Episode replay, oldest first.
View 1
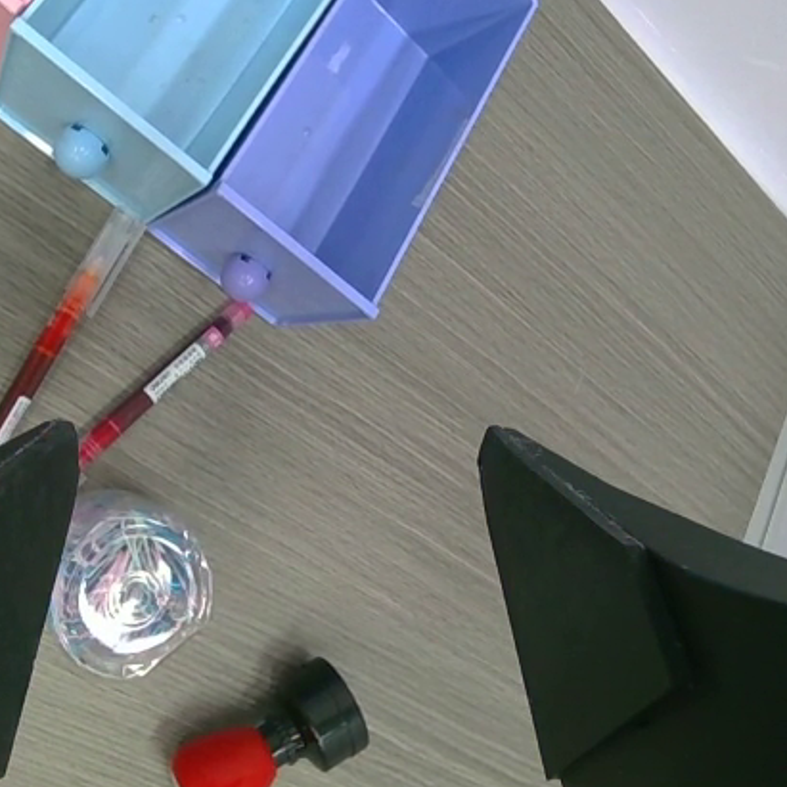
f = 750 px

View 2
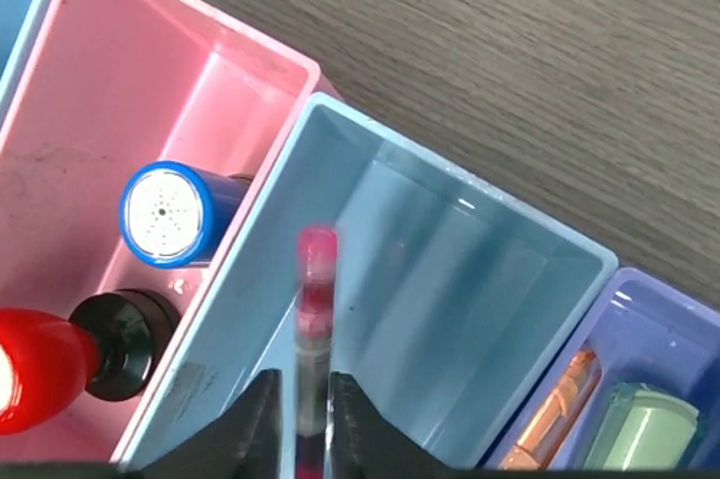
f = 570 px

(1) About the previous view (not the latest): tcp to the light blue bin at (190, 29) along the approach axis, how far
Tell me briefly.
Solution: Approx. 0.228 metres.
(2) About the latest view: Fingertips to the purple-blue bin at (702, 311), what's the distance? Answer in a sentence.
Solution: I'd put it at 0.090 metres.
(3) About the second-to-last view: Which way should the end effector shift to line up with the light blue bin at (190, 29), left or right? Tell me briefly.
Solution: Easy: left.
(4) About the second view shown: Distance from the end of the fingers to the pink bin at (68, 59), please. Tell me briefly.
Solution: 0.109 metres.
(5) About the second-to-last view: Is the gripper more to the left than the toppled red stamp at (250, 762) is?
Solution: No.
